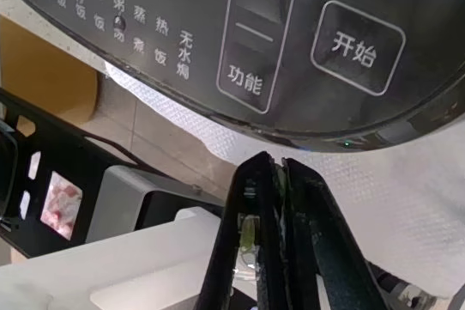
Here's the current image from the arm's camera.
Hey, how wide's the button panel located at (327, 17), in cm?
It measures about 2.2 cm.
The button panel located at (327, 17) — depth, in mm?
I'd say 138 mm.
